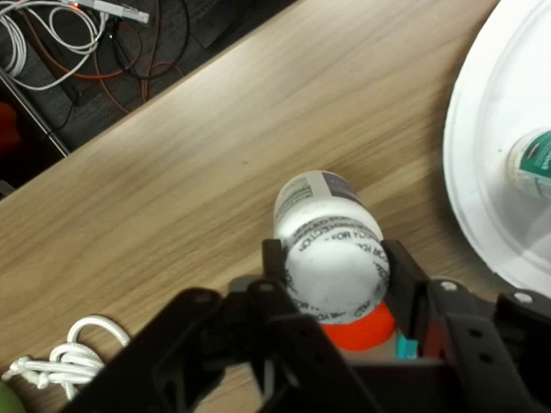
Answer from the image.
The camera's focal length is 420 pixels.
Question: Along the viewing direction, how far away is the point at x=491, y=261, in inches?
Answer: approximately 10.2 inches

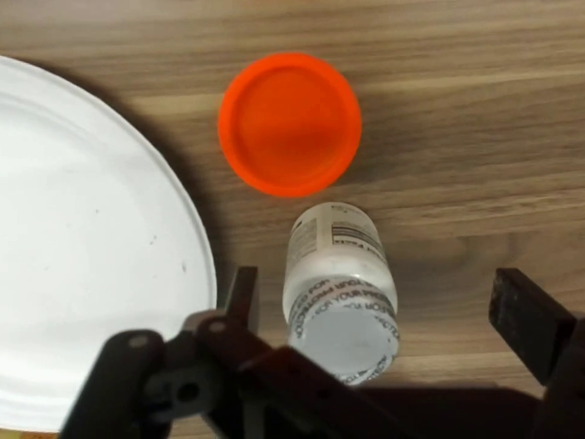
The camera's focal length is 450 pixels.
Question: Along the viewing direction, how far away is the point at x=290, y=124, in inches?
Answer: approximately 6.3 inches

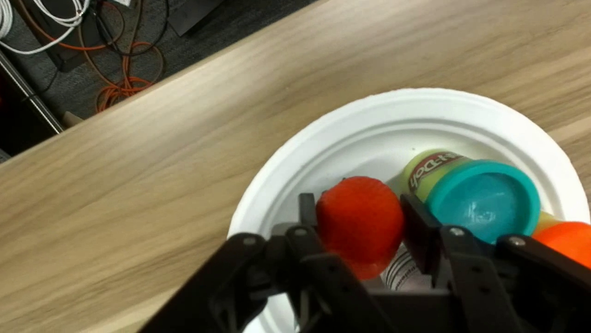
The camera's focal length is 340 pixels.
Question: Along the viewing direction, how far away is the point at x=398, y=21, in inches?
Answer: approximately 7.2 inches

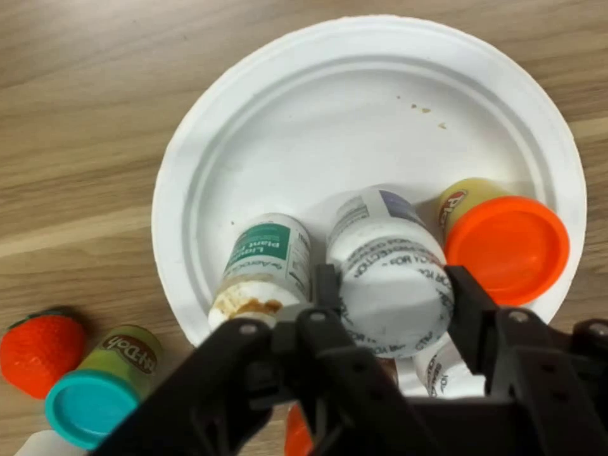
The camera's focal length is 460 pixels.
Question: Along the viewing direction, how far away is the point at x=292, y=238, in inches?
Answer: approximately 9.1 inches

